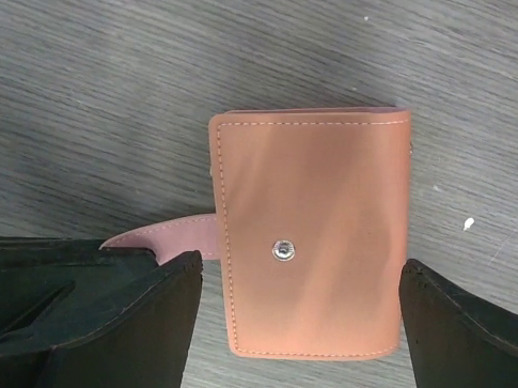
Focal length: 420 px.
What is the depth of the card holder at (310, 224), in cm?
17.0
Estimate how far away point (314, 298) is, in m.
0.170
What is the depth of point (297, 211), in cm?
15.8
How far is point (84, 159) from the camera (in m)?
0.171
